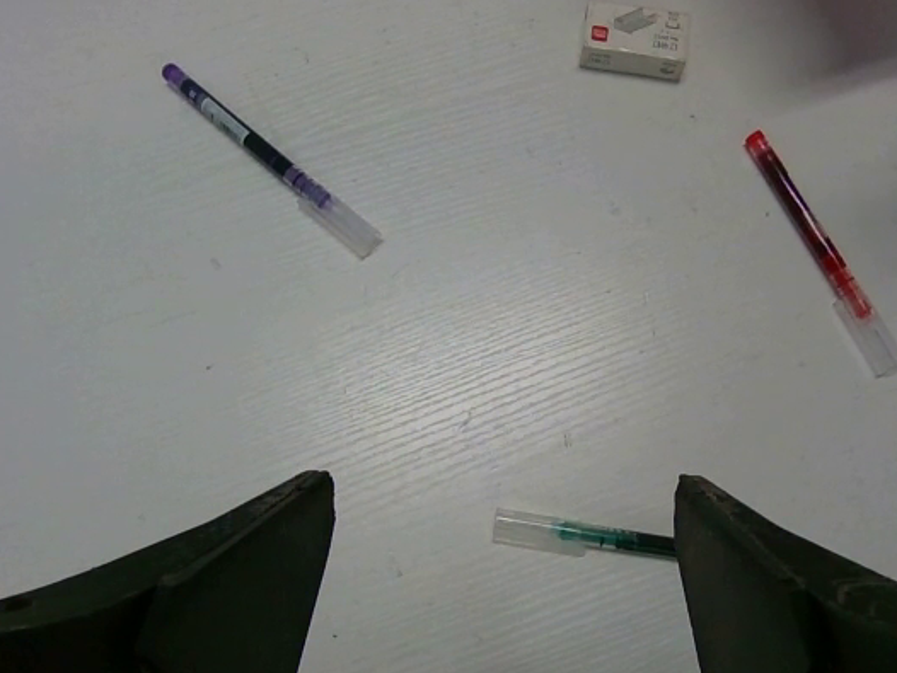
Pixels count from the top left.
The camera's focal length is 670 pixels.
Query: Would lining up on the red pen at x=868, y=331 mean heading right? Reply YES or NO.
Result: YES
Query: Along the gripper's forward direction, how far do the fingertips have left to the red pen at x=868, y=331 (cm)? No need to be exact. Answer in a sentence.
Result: Counting only the direction the gripper points, the red pen at x=868, y=331 is ahead of the jaw tips by 17 cm.
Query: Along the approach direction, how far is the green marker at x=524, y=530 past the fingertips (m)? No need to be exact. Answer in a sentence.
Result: Projected onto the approach axis, the distance from the fingertips to the green marker at x=524, y=530 comes to 0.07 m.
